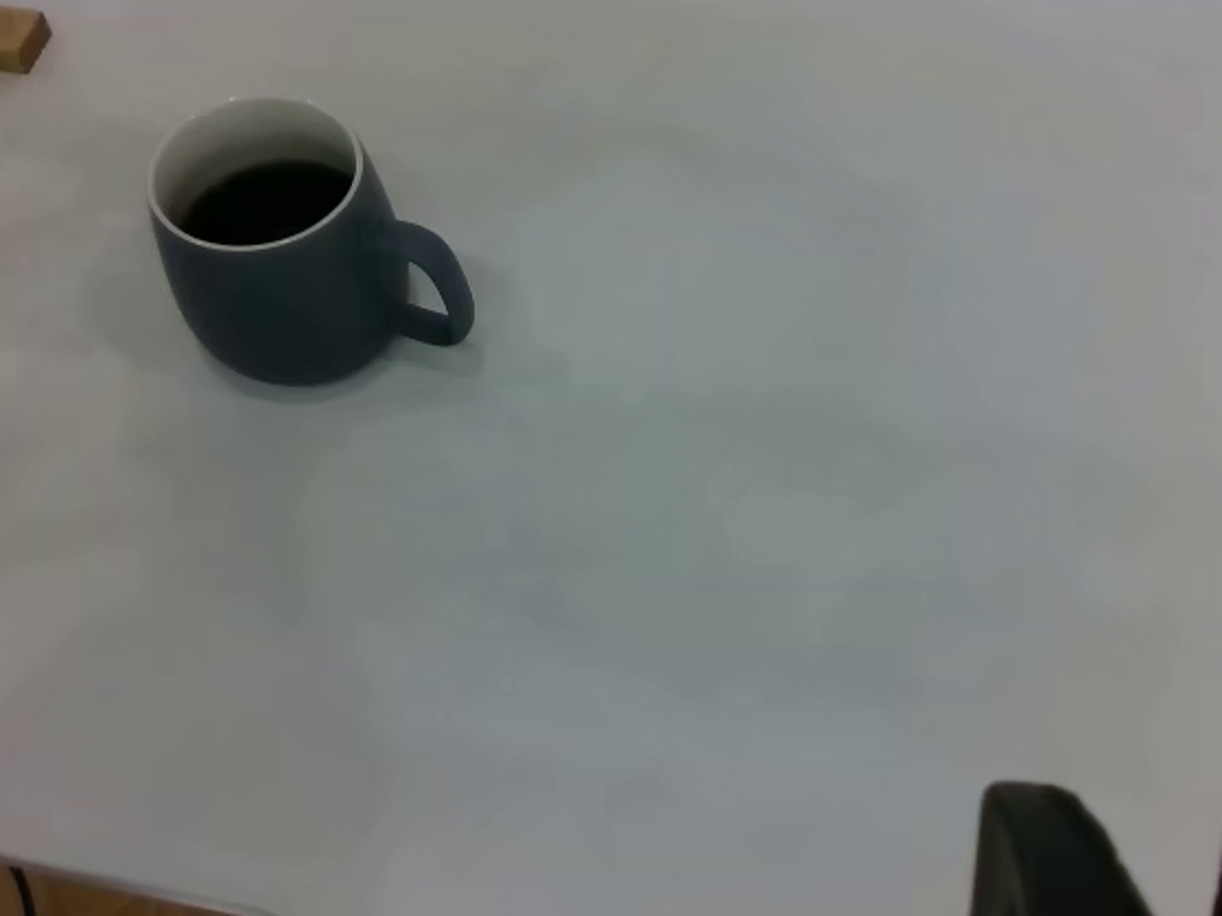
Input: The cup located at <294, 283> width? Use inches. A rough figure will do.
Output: 4in
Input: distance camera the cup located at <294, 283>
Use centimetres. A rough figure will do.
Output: Roughly 52cm from the viewpoint.
